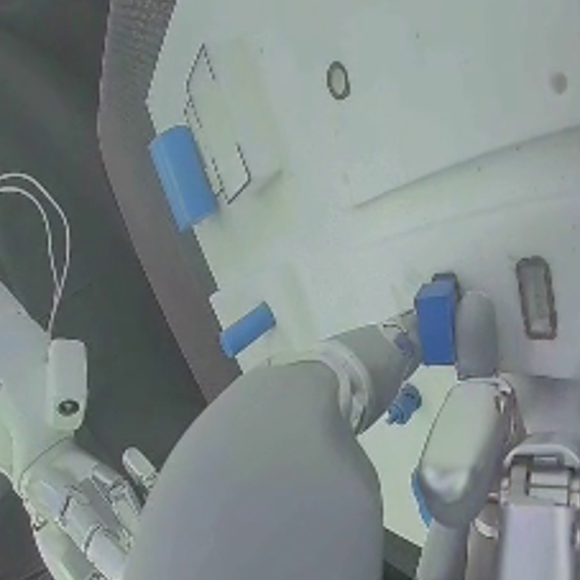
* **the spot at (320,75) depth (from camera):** 6 inches
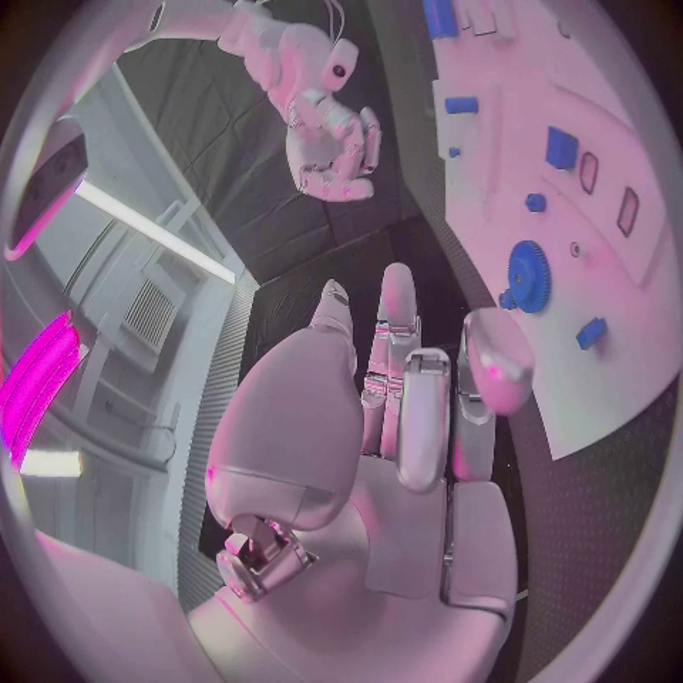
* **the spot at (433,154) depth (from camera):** 12 inches
